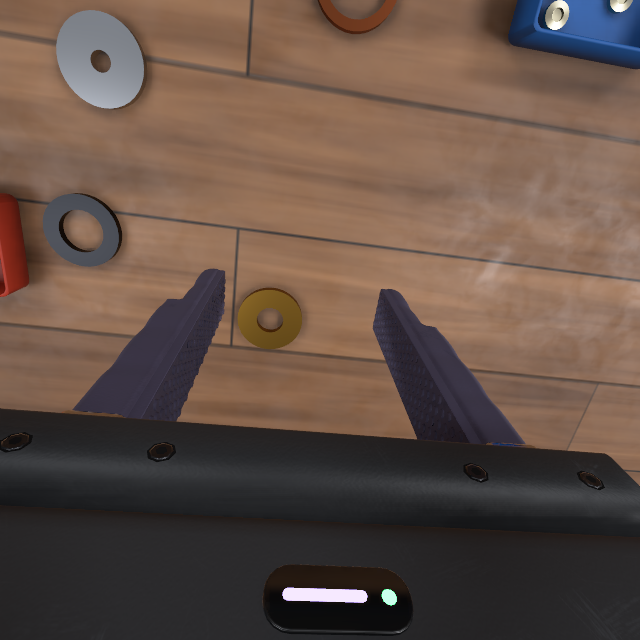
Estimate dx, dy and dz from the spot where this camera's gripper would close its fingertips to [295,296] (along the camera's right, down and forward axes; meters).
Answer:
(-0.016, -0.014, 0.204)

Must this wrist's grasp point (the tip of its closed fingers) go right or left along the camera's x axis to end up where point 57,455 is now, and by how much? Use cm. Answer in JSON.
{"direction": "left", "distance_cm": 3.4}

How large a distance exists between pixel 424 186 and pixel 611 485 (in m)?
0.343

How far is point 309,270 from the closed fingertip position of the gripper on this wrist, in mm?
198

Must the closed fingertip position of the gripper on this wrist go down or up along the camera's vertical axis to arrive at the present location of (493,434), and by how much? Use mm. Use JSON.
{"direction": "down", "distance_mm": 41}

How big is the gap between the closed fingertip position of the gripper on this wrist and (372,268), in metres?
0.212

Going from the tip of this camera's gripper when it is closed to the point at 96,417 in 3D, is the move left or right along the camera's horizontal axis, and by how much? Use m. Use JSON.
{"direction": "left", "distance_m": 0.033}

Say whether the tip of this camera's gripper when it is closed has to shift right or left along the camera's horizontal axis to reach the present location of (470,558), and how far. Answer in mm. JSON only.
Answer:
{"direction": "right", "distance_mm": 32}

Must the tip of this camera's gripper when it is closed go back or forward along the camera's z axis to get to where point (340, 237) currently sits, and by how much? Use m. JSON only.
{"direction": "forward", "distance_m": 0.183}

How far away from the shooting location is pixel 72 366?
1.405 feet

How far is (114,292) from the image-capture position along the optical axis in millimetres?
399

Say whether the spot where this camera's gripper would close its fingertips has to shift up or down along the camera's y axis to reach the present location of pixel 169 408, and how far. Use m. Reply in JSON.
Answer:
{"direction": "down", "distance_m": 0.036}

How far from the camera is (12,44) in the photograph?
316 millimetres

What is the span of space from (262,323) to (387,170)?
0.655 feet

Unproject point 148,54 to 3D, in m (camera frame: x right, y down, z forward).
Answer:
(-0.143, -0.221, 0.323)

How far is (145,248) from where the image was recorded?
0.384 m

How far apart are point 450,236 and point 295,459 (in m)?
0.370

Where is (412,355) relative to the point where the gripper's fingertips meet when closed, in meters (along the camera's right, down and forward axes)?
(0.045, 0.024, -0.060)

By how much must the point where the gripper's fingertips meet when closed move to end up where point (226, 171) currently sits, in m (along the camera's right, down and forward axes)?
(-0.077, -0.127, 0.153)

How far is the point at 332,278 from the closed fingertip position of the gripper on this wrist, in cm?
20.3
